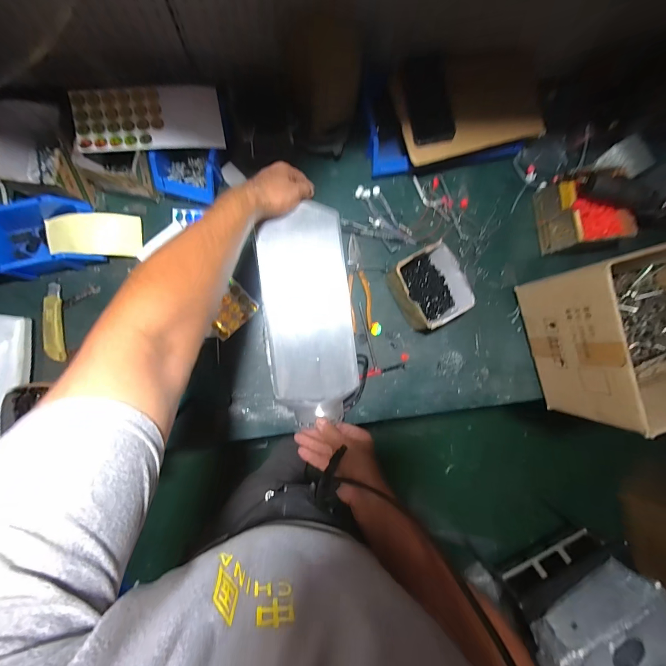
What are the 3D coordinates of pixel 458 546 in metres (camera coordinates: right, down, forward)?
(0.534, 0.907, 1.328)

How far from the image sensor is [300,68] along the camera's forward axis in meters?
0.566

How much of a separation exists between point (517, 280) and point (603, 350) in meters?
0.240

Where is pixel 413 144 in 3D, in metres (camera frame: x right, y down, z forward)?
(0.158, -0.372, 0.617)

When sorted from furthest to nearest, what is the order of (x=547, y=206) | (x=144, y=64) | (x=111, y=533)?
(x=547, y=206)
(x=144, y=64)
(x=111, y=533)

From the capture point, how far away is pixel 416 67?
23.54 inches

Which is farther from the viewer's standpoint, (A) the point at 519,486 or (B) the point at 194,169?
(A) the point at 519,486

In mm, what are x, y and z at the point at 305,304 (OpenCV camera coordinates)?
(-41, -43, 469)

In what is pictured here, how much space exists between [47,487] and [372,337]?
0.572 m

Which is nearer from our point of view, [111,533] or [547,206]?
[111,533]

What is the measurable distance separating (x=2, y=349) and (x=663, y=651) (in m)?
1.726

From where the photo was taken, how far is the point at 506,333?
2.361 ft

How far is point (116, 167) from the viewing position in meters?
0.612

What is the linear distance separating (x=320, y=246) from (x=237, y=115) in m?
0.372

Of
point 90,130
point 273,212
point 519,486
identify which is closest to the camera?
point 273,212

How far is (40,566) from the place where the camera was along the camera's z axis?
0.430ft

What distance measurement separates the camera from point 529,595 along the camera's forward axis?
3.235ft

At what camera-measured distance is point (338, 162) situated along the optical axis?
68.8 centimetres

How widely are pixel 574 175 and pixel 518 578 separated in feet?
4.180

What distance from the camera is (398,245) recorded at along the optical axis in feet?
2.258

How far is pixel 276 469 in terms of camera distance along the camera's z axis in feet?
2.949

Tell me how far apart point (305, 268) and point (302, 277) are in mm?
15

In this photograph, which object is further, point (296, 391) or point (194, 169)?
point (194, 169)
